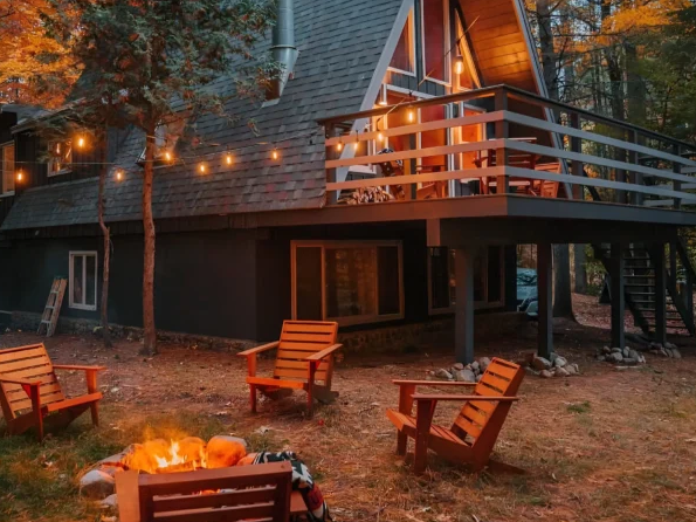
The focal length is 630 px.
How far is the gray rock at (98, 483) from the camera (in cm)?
499.6
